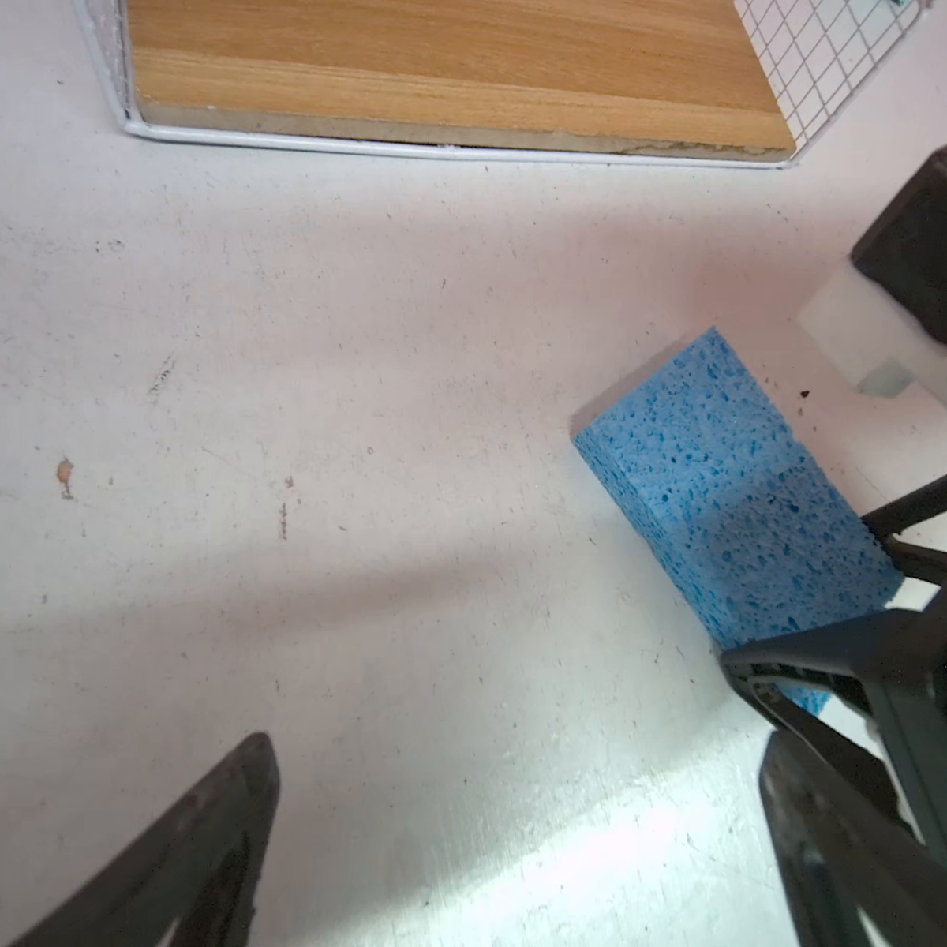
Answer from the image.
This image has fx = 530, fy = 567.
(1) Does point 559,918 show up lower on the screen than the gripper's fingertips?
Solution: Yes.
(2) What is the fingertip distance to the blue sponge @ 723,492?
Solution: It measures 0.131 m.
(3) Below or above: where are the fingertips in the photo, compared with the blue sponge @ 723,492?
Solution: In the photo, the fingertips are below the blue sponge @ 723,492.
